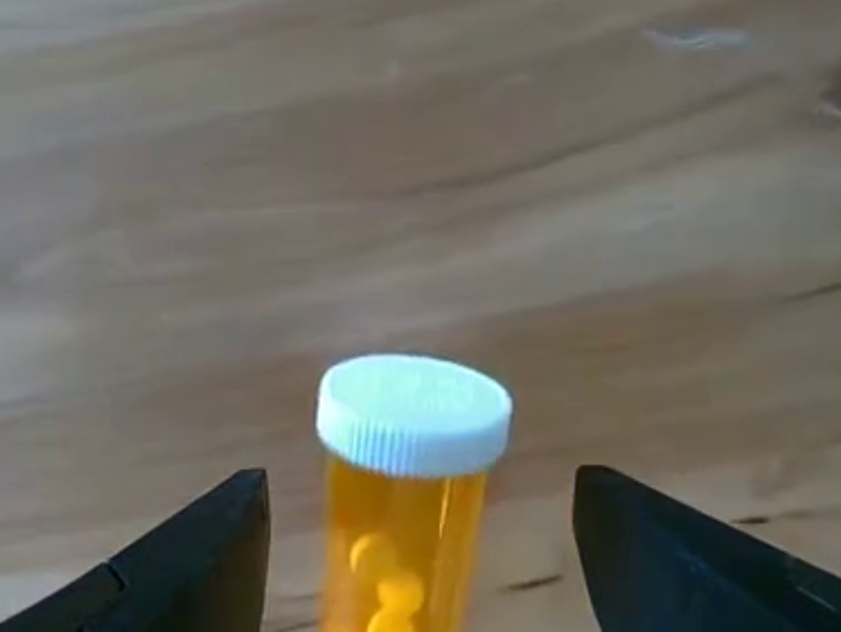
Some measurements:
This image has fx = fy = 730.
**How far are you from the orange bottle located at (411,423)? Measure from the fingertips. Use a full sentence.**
From the fingertips, the distance to the orange bottle located at (411,423) comes to 0.7 inches.

